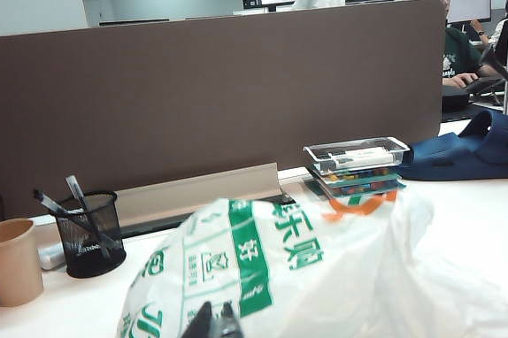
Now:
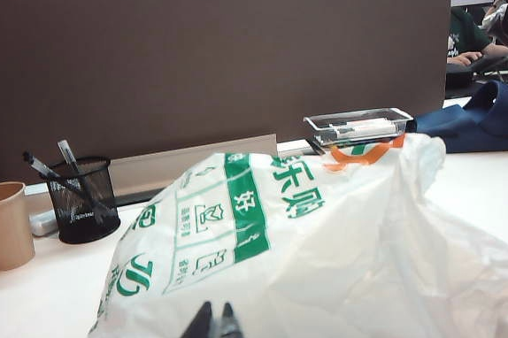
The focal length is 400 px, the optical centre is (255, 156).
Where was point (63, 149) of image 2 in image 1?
[71, 185]
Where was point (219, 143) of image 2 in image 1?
[222, 173]
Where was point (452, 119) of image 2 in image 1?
[447, 147]
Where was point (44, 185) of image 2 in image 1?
[52, 217]
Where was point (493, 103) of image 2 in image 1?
[487, 132]
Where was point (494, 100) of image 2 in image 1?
[488, 128]
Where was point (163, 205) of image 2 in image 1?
[171, 252]
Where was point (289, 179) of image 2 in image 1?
[290, 229]
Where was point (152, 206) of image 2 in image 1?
[160, 252]
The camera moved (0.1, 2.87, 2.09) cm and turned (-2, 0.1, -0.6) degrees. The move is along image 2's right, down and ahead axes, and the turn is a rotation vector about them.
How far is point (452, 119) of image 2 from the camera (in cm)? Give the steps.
Same point in image 1: (447, 147)
Lens distortion: small
Corrected for the turn = (447, 147) rotated by (2, -0.1, 0.6) degrees = (447, 135)
Disparity in y = 135 − 119 = 16 px
Pixels from centre = 135 − 156 = -21 px
Depth = (focal length × move down − pixels from centre × move ahead) ÷ disparity = (400 × 2.87 − (-21) × 2.09) ÷ 16 = (1148 − (-43.89)) ÷ 16 = 1191.89 ÷ 16 = 74.5 cm
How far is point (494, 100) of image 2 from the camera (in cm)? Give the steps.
Same point in image 1: (488, 128)
Lens distortion: small
Corrected for the turn = (488, 128) rotated by (2, -0.1, 0.6) degrees = (488, 116)
Disparity in y = 116 − 100 = 16 px
Pixels from centre = 116 − 156 = -40 px
Depth = (focal length × move down − pixels from centre × move ahead) ÷ disparity = (400 × 2.87 − (-40) × 2.09) ÷ 16 = (1148 − (-83.6)) ÷ 16 = 1231.6 ÷ 16 = 77.0 cm
